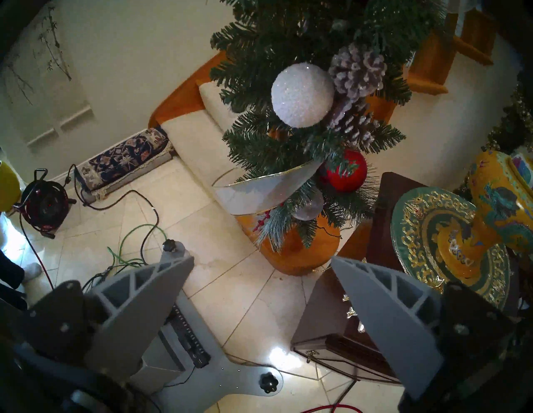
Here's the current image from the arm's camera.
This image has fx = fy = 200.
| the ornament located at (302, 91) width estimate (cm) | 6.5 |
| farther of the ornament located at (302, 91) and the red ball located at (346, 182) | red ball |
